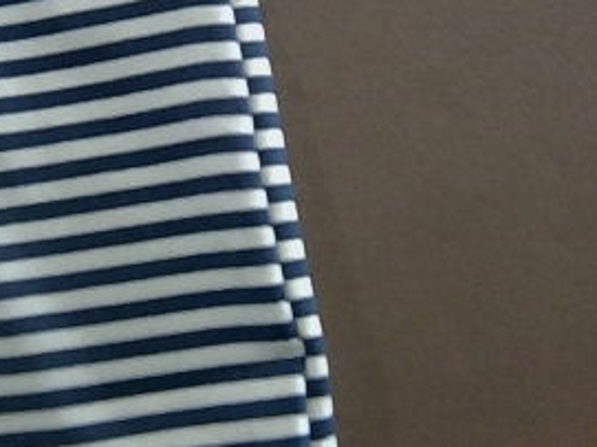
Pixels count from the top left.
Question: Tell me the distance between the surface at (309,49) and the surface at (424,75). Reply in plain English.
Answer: The distance is about 2 centimeters.

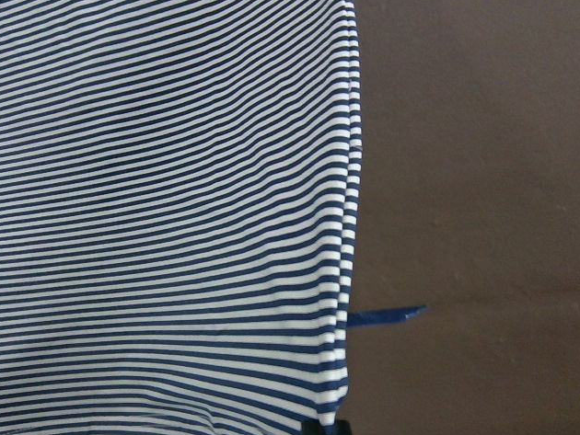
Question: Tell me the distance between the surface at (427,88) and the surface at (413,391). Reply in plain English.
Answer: The distance is about 20 centimeters.

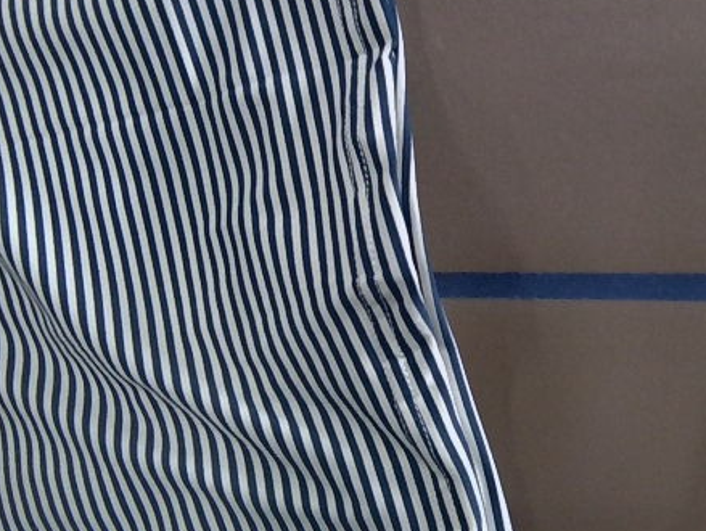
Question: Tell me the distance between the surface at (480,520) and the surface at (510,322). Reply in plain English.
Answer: The distance is about 7 centimeters.

